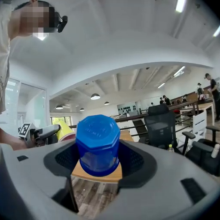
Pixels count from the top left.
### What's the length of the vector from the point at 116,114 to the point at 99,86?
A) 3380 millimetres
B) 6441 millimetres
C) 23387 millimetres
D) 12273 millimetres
A

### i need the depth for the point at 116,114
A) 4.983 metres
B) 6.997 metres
B

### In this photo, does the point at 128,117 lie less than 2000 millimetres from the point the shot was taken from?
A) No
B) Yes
B

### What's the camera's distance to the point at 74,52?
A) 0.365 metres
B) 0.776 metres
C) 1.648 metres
C

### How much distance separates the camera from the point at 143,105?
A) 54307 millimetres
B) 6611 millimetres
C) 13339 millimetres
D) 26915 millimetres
B

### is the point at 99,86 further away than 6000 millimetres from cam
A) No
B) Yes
A

